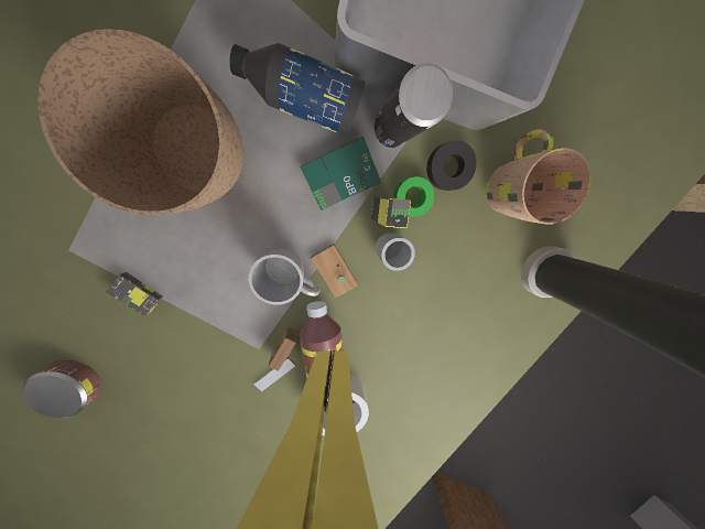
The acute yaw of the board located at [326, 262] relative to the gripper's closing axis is 61 degrees.
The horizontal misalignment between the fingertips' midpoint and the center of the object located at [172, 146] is 21.9cm.
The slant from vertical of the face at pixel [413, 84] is 89 degrees.
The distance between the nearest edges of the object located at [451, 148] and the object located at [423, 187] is 0.8cm.
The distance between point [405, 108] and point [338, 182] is 14.7cm.
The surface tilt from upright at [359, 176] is 90 degrees.
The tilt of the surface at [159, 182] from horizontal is 73 degrees.
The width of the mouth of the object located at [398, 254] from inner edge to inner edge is 3.9cm.
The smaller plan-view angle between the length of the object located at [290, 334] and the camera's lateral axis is 58 degrees.
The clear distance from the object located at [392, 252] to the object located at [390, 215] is 2.0cm.
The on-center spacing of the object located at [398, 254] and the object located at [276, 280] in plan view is 17.2cm.
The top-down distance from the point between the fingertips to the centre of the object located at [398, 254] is 10.1cm.
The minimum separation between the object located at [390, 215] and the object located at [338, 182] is 1.5cm.
